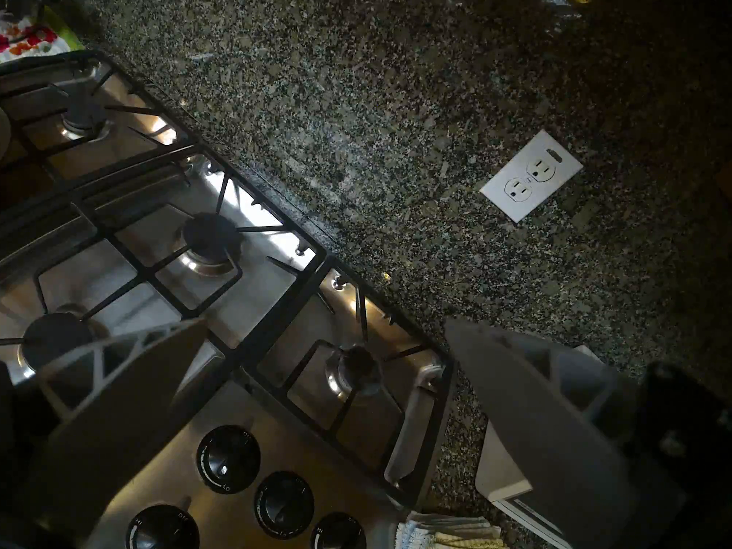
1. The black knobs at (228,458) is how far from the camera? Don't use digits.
thirty-four centimetres
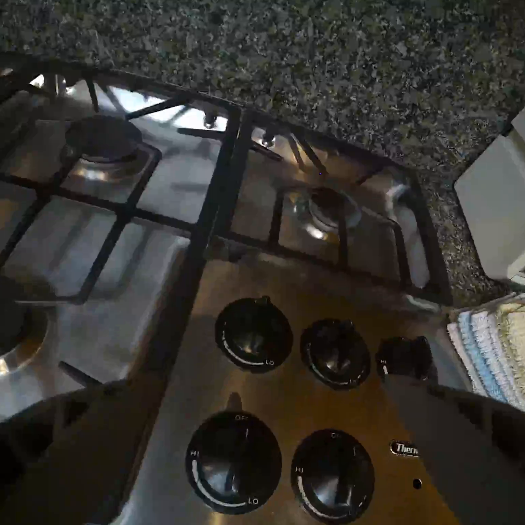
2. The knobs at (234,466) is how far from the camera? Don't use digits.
twenty-two centimetres
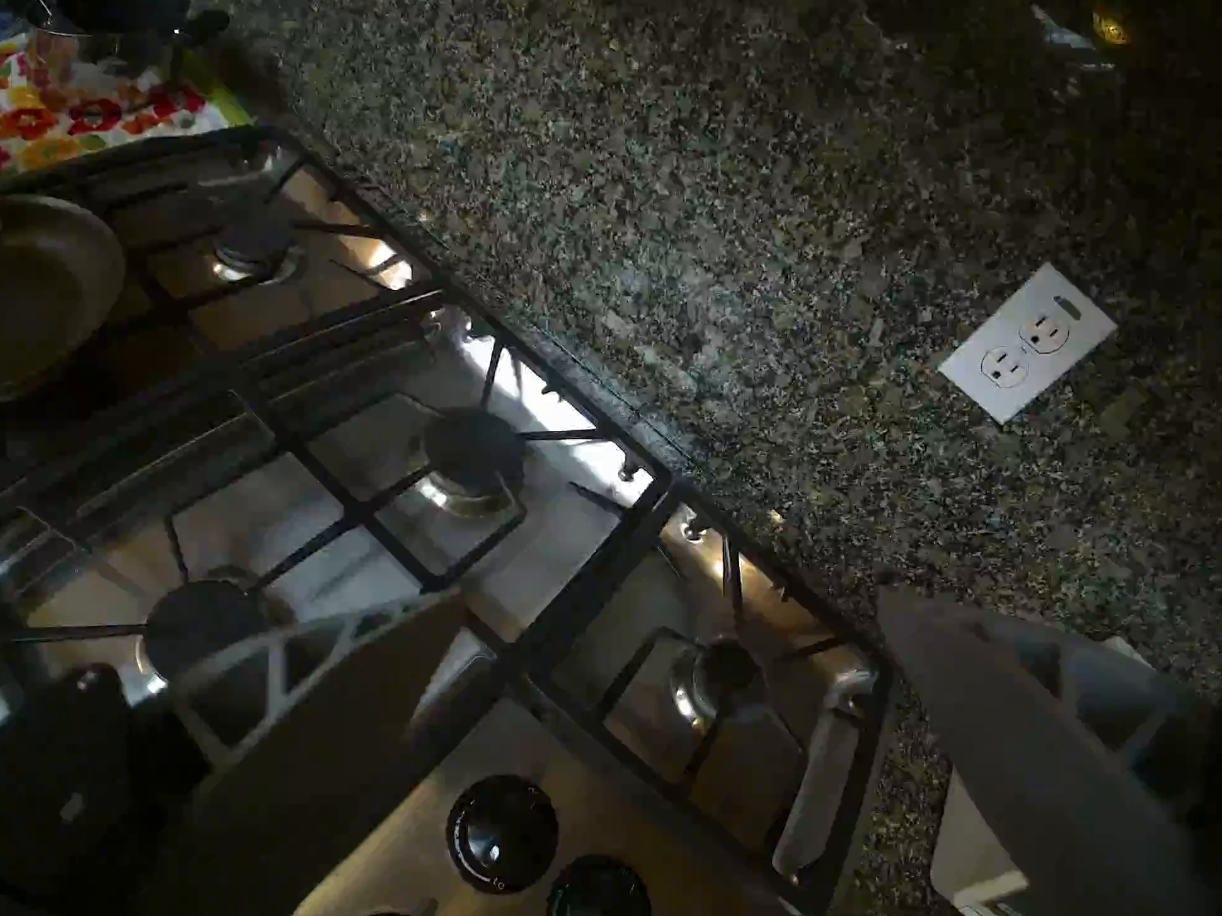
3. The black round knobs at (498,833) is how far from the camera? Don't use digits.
thirty-four centimetres
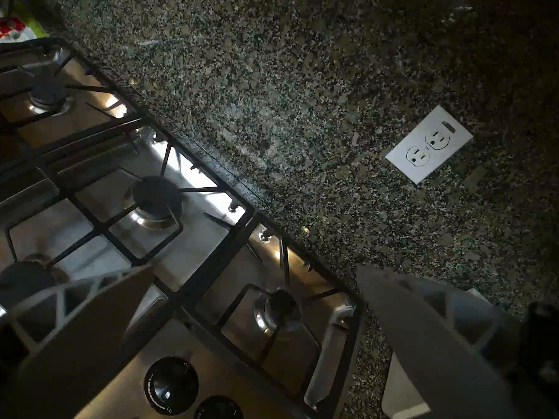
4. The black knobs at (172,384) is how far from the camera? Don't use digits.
thirty-four centimetres
